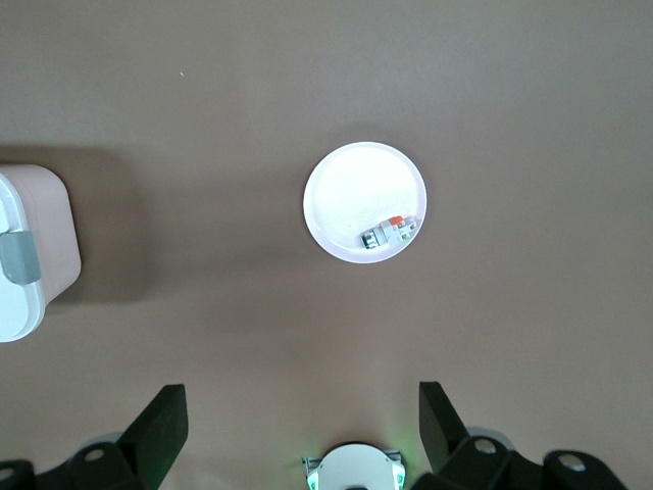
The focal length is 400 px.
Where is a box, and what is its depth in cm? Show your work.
Pixel: (46, 234)
Edge pixels: (40, 166), (40, 323)
Size in the image = 323 − 166 = 157 px
Real size ≈ 22.0 cm
Distance from the camera = focal length × real size / size in the image = 400 × 22.0 / 157 = 56.1 cm
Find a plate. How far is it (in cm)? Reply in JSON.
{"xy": [348, 185], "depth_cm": 59.7}
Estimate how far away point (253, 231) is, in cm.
62.3
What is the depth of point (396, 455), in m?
0.753
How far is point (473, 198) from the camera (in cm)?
60.8
